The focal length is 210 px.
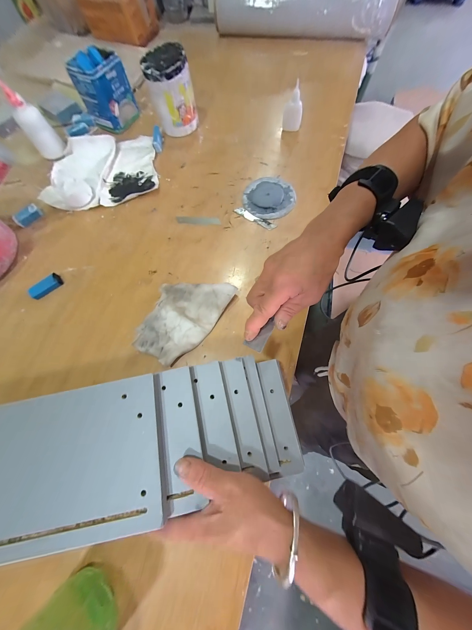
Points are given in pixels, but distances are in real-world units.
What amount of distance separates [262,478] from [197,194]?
0.53 m

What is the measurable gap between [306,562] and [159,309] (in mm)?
366

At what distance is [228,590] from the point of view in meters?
0.28

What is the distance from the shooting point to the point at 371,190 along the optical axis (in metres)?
0.22

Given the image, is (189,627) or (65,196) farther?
(65,196)

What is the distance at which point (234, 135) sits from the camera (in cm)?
51.8

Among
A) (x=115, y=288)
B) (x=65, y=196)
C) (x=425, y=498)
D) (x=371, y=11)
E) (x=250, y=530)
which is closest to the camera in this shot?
(x=425, y=498)

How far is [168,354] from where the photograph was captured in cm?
35.8

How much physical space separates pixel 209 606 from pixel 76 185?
783mm

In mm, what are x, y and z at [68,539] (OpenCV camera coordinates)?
(-146, 194, 180)

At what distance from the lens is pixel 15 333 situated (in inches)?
15.66

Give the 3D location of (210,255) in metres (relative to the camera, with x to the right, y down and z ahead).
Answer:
(-0.052, -0.123, 0.429)

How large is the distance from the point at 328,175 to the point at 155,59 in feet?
1.49

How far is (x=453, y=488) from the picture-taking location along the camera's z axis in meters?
0.14

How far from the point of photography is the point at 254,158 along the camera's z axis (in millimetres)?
497

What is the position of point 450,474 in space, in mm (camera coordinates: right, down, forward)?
(146, 109, 142)

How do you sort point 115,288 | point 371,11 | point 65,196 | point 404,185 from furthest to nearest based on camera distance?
1. point 371,11
2. point 65,196
3. point 115,288
4. point 404,185

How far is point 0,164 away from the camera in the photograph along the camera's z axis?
1.170 feet

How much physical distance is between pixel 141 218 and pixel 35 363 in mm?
346

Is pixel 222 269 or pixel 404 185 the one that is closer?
pixel 404 185

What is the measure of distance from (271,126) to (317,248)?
516 millimetres

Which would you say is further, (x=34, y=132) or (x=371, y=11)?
(x=371, y=11)

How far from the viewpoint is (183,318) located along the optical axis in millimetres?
387
